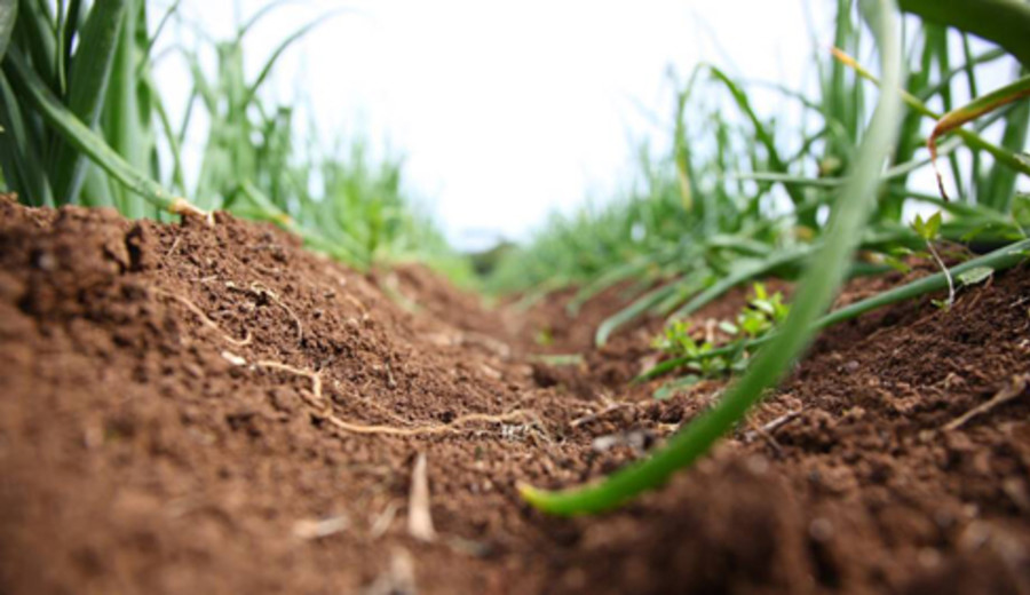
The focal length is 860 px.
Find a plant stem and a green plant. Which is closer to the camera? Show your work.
Plant stem: at (943, 272), depth ≈ 33.5 cm
Green plant: at (729, 351), depth ≈ 41.5 cm
Comparison: 33.5 < 41.5
Closer: plant stem
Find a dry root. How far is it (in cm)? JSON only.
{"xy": [389, 429], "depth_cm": 27.9}
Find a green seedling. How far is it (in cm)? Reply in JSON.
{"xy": [929, 239], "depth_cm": 35.9}
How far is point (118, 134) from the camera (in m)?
0.377
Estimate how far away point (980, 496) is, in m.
0.214
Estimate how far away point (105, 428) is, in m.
0.219
